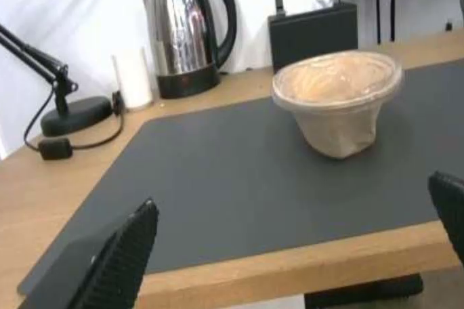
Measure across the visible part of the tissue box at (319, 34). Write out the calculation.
Physical span ≈ 20.2 cm
Opposite edges: (270, 44), (357, 28)
Apparent span = √((357 - 270)² + (44 - 28)²) = 88 px
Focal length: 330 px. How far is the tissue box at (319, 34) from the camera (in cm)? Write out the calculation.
Depth = focal length · physical span / apparent span = 330 · 20.2 / 88 = 75.8 cm
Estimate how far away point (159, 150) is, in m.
0.501
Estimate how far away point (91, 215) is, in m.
0.373
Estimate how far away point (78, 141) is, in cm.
63.3
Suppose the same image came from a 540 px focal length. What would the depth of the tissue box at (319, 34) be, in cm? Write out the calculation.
Depth = focal length · physical span / apparent span = 540 · 20.2 / 88 = 124.0 cm
